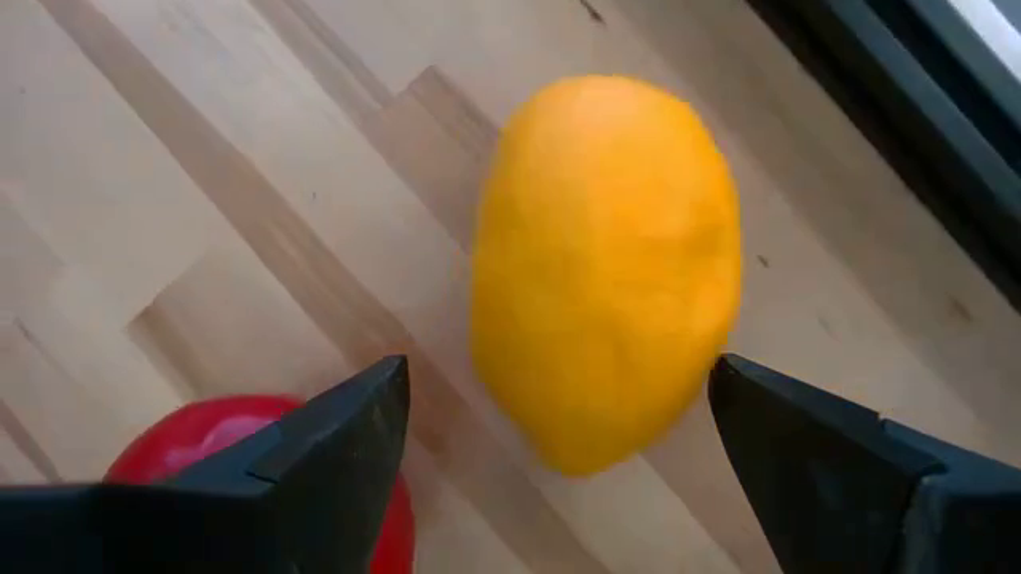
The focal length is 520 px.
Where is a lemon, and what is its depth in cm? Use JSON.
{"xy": [603, 267], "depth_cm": 9.6}
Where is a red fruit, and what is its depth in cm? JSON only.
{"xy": [173, 437], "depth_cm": 10.3}
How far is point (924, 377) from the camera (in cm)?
13.4
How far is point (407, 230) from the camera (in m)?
0.140
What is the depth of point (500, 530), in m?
0.142
